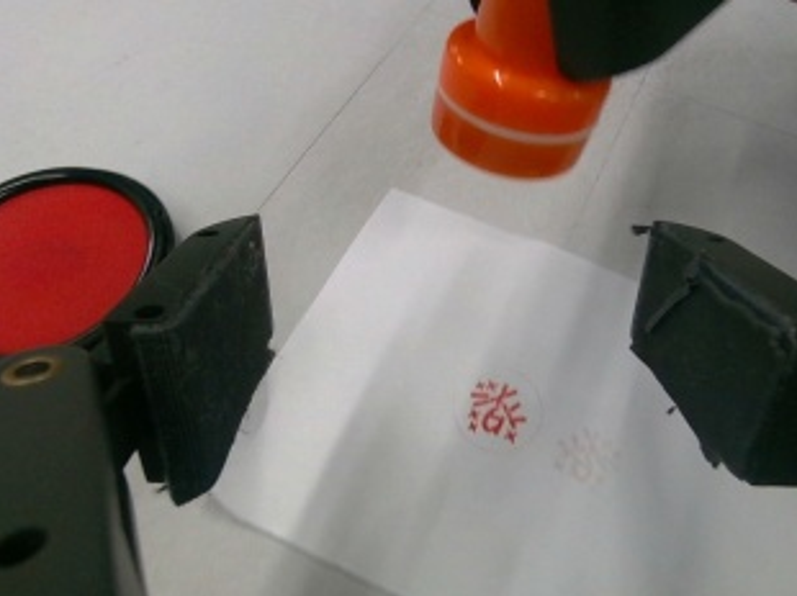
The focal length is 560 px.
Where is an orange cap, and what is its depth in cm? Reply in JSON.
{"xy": [512, 114], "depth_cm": 8.0}
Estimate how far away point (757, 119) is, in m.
0.20
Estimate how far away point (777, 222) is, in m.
0.18
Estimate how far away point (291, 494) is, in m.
0.14
